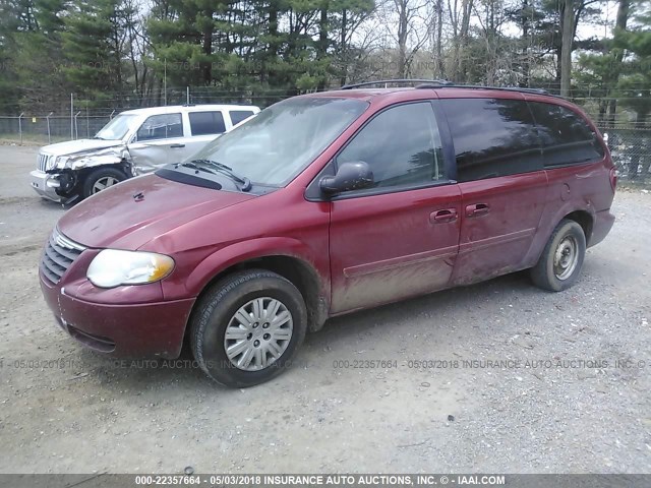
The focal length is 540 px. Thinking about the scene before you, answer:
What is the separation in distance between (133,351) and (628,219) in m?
8.03

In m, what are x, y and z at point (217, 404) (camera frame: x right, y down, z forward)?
(-0.65, 0.96, 3.22)

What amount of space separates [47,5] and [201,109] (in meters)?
31.1

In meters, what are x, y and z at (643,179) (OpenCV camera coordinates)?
(6.96, -1.41, 11.81)

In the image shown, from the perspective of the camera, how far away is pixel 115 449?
2812 millimetres

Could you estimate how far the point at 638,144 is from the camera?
12.1 meters

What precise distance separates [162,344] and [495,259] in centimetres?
277

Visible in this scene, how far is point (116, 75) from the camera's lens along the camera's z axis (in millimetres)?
33875

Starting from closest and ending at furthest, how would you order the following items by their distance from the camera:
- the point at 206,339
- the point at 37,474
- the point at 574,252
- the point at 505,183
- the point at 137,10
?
the point at 37,474 → the point at 206,339 → the point at 505,183 → the point at 574,252 → the point at 137,10

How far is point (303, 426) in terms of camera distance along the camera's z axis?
304 cm

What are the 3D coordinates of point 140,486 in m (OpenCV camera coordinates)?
(-0.88, 1.16, 2.57)

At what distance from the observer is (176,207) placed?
3.29 meters

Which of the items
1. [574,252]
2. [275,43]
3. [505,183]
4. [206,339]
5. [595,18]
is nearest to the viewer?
[206,339]

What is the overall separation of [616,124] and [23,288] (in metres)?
13.5

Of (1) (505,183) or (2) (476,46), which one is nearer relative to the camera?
(1) (505,183)

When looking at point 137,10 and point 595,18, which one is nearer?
point 595,18

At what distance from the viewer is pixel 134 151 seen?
377 inches

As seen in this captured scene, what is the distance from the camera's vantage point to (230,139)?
4434mm

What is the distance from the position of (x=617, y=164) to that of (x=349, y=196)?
10923mm

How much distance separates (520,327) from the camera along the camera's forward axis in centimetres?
439

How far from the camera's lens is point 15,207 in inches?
365

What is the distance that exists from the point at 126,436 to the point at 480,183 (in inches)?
119

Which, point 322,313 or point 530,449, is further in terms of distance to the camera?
point 322,313
